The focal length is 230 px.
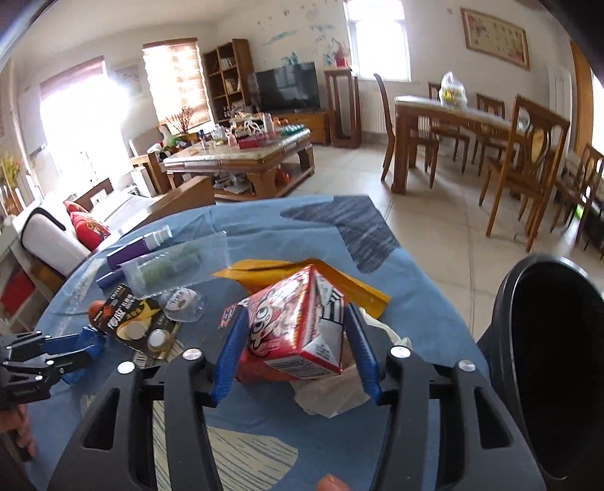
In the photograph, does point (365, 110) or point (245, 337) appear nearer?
point (245, 337)

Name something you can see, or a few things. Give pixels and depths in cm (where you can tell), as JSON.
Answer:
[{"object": "black trash bin", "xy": [555, 370]}, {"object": "red drink carton", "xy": [297, 328], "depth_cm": 9.4}, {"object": "crumpled white tissue", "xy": [333, 397], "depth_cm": 10.3}, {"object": "blue pack", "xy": [90, 342]}]

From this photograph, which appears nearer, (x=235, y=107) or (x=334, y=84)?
(x=334, y=84)

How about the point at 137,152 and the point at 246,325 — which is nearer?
the point at 246,325

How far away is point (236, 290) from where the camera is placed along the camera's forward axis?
0.199 metres

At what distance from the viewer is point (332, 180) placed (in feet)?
6.788

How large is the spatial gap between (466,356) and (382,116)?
10.939 feet

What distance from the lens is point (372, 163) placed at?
2325 millimetres

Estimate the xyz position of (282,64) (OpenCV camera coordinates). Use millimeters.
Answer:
(-224, -3009, 2788)

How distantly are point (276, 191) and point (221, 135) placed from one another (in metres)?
1.028

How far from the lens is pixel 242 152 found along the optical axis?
164.5 centimetres

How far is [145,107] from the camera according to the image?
2.535m

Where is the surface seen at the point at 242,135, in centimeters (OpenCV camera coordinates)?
(-51.3, -111.8, 196.5)

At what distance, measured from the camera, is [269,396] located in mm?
127

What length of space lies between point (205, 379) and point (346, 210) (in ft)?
0.830

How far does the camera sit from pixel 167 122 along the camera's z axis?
9.727 feet

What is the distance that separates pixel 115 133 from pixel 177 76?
1.495m

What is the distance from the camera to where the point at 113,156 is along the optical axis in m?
2.408
